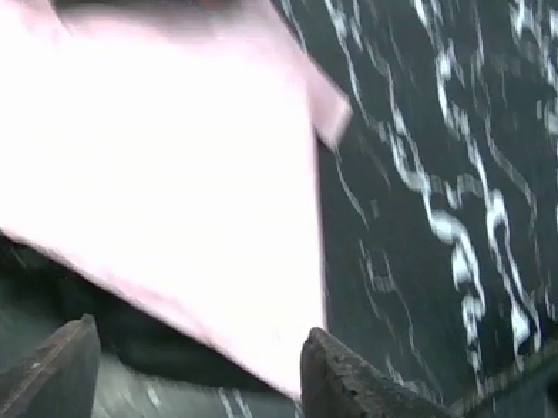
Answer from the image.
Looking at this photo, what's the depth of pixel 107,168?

About 22.1 cm.

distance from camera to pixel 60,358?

About 11.1 cm.

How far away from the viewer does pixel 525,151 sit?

About 44.3 cm.

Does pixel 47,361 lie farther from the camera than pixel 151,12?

Nope.

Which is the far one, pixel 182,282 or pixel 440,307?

Pixel 440,307.

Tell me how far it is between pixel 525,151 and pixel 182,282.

About 30.7 cm.

